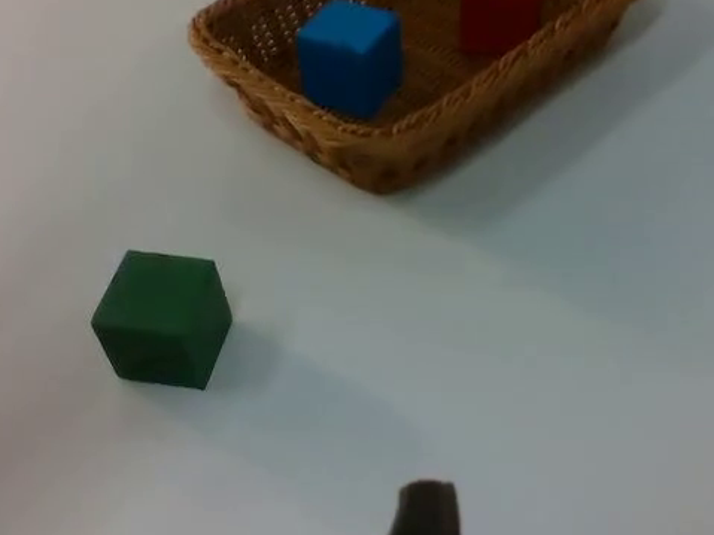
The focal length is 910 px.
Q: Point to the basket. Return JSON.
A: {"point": [380, 160]}
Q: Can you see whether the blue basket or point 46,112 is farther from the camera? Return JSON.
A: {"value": null}
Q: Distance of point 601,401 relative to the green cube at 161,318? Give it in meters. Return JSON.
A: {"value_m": 0.222}
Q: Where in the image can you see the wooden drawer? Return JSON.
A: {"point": null}
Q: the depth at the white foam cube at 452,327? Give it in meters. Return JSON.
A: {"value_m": null}
